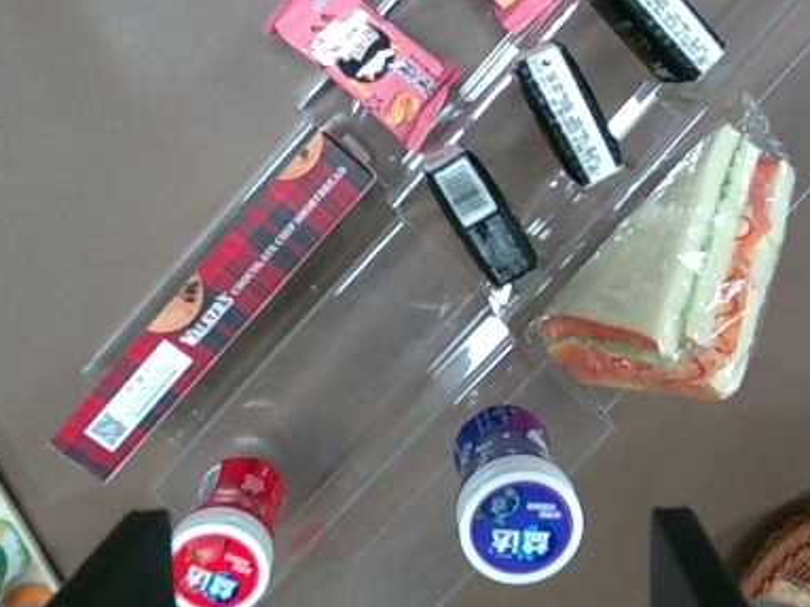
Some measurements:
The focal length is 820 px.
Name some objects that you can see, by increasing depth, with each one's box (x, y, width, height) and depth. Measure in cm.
1. wrapped sandwich: [537, 125, 256, 275]; 32.9 cm
2. bottle with blue cap: [453, 404, 131, 180]; 35.6 cm
3. small black box: [427, 148, 110, 140]; 41.8 cm
4. red plaid box: [53, 131, 321, 347]; 44.6 cm

